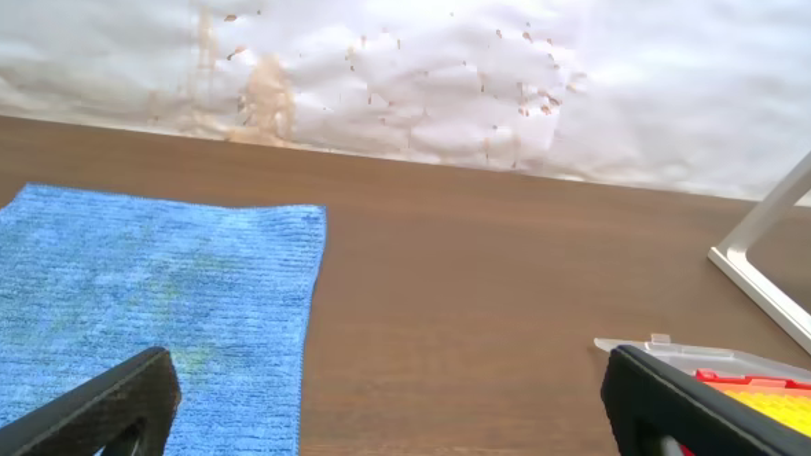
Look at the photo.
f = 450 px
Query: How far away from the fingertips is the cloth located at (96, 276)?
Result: 33.7 cm
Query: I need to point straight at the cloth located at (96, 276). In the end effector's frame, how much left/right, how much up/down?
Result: 23.7 cm left, 12.7 cm down
